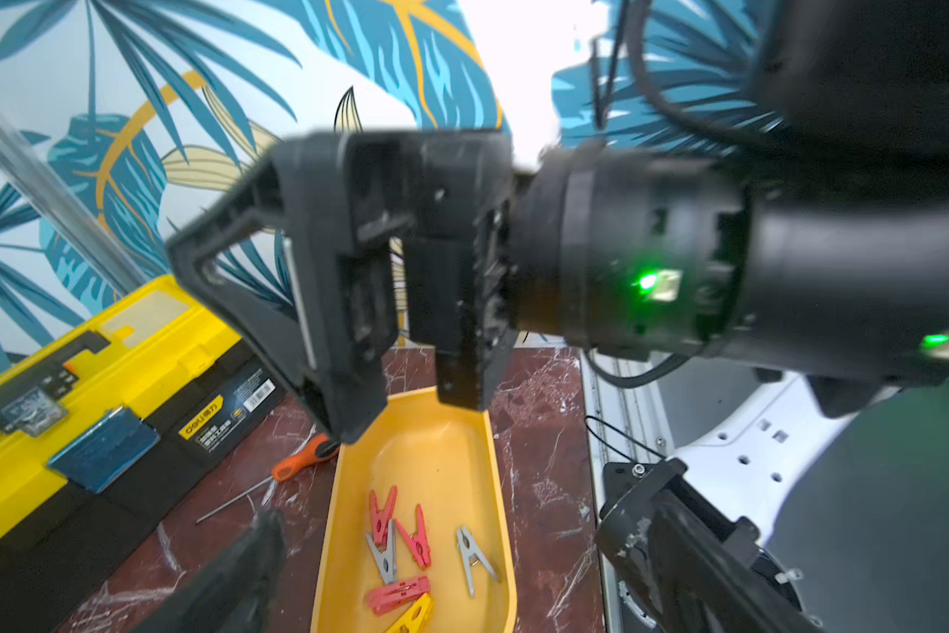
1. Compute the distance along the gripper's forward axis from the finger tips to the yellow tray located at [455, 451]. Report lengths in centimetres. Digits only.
25.9
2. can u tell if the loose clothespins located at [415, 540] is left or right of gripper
left
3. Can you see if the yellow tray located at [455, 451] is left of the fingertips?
yes
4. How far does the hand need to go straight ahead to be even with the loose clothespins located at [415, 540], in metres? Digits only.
0.170
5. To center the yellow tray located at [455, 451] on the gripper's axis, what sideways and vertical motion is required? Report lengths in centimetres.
1.5 to the left and 25.0 down
